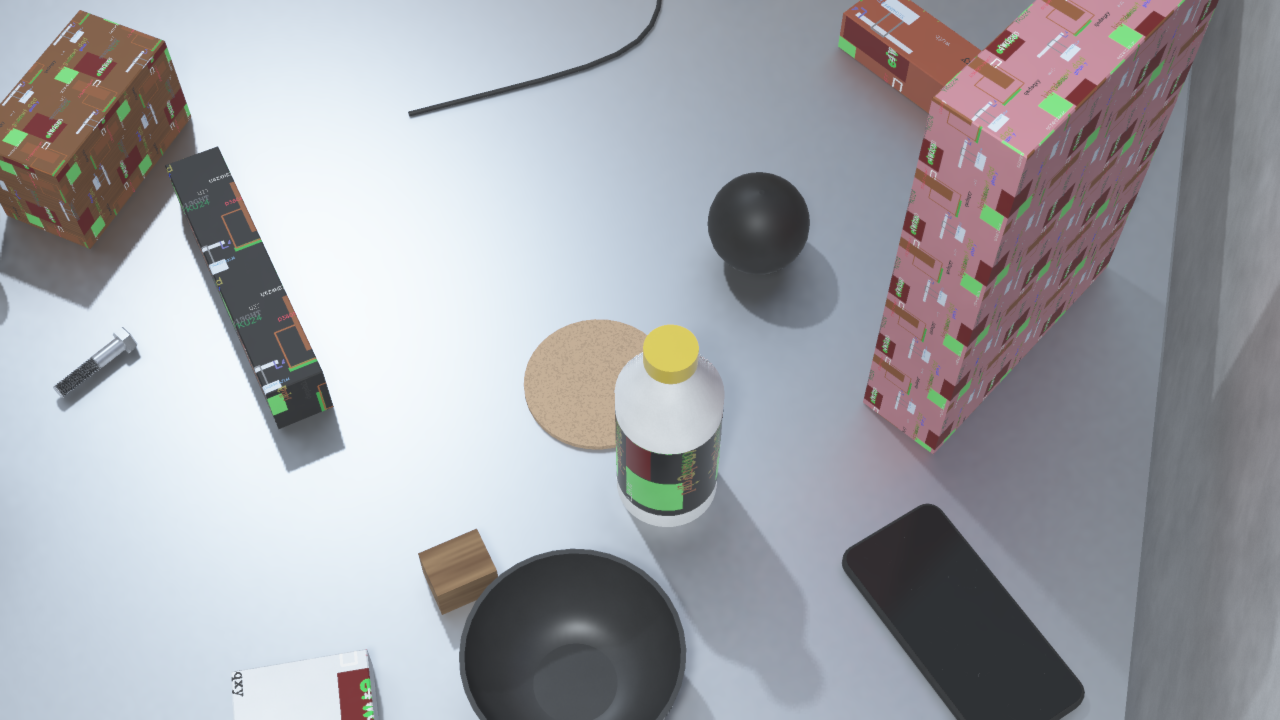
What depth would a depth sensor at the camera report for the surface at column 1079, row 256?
102 cm
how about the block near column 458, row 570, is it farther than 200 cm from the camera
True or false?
false
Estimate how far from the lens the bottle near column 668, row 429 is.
92 cm
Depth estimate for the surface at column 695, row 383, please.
91 cm
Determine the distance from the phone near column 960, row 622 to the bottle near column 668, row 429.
21 cm
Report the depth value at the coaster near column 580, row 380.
106 cm
